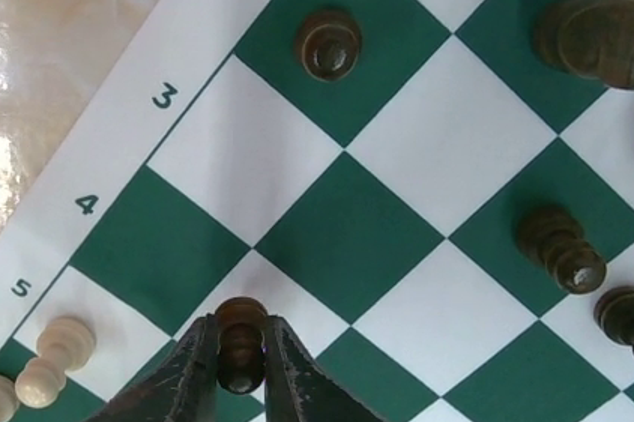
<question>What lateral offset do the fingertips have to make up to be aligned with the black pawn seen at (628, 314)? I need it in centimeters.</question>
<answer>It's 10.1 centimeters right.</answer>
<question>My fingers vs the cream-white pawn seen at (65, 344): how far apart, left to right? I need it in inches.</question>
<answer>Roughly 2.0 inches left for the cream-white pawn seen at (65, 344).</answer>
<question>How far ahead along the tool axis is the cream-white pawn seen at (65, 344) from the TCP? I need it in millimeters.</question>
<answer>About 8 millimeters, forward only.</answer>
